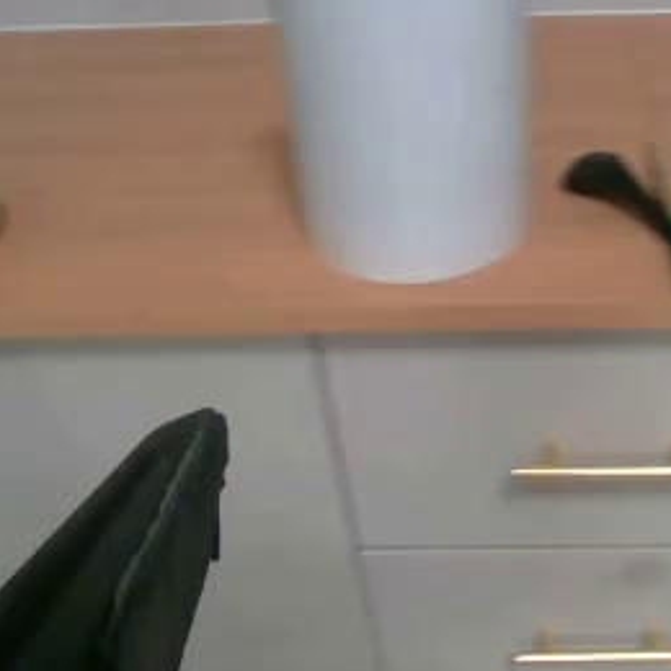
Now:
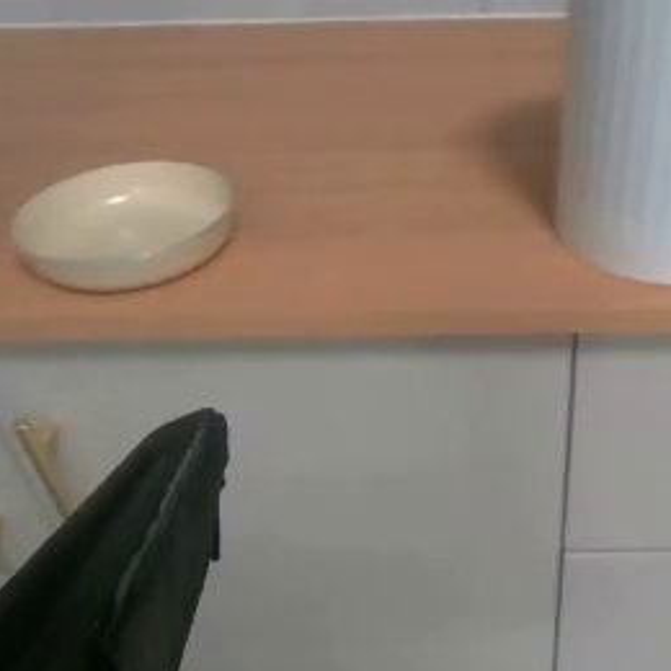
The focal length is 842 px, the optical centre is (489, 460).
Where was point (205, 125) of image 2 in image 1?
[20, 131]
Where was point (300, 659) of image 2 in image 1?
hidden
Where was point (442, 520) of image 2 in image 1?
[230, 517]
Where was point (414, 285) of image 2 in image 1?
[149, 286]
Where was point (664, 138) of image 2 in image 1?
[356, 139]
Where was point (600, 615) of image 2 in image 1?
[413, 612]
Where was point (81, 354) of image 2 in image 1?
out of view
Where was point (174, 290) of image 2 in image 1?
out of view
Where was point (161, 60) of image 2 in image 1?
[3, 67]
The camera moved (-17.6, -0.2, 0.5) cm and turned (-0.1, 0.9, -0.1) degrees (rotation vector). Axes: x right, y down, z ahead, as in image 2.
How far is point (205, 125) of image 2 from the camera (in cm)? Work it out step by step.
In image 1: (20, 131)
Lens distortion: small
Corrected for the turn = (20, 131) rotated by (0.1, -0.9, 0.1) degrees = (3, 126)
Shift in x = 3 - 205 = -202 px
Pixels from centre = 3 - 489 = -486 px
Depth = (focal length * move right - pixels from centre * move ahead) / shift = (842 * (-17.6) - (-486) * 0.5) / (-202) = (-14819.2 - (-243)) / (-202) = -14576.2 / (-202) = 72.2 cm
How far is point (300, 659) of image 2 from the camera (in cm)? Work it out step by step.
In image 1: hidden, so can't triangulate
Depth by eye: about 78.9 cm
